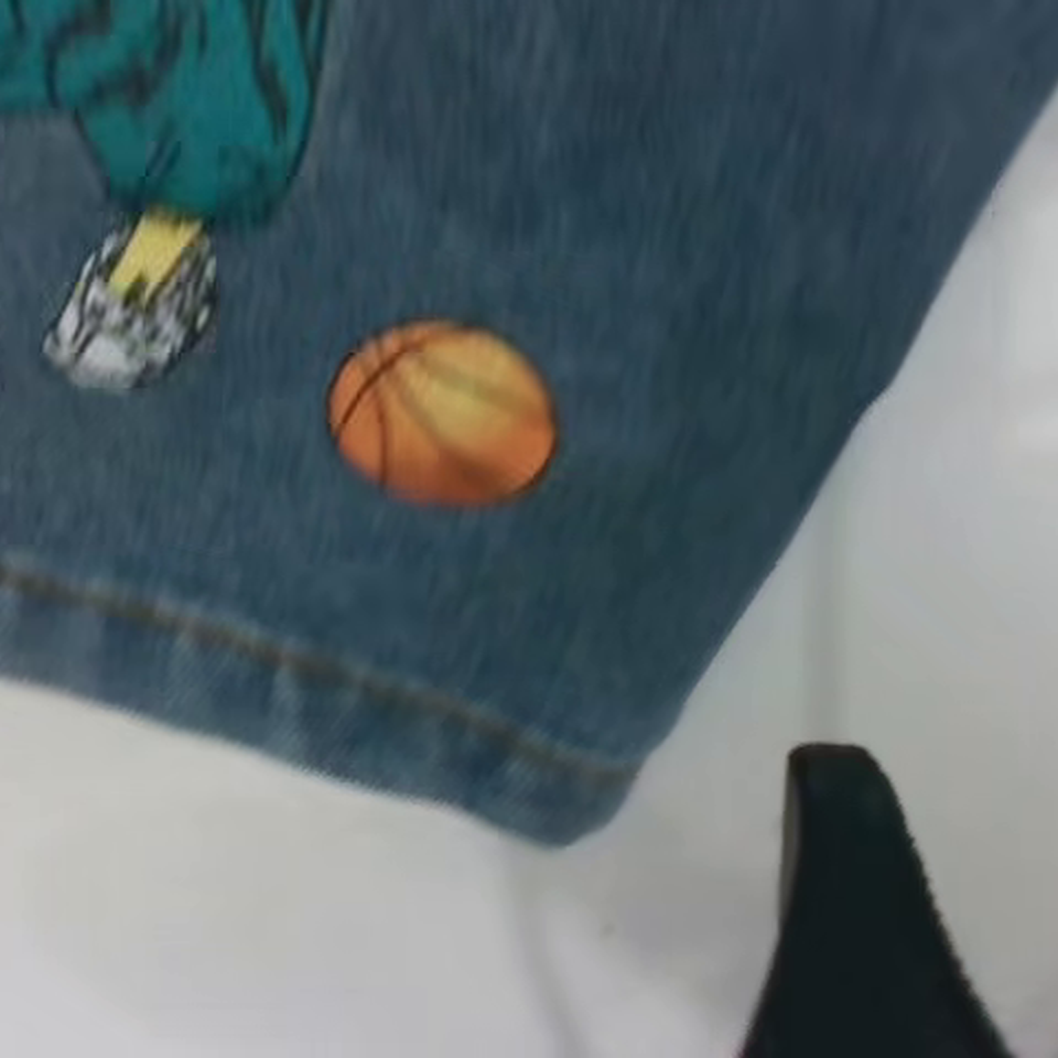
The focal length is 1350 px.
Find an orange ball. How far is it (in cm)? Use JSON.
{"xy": [439, 408], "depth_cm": 17.2}
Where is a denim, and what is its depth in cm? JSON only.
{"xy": [708, 203], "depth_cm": 16.3}
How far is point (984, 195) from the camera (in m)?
0.17
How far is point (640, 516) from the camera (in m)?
0.18
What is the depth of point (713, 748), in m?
0.20
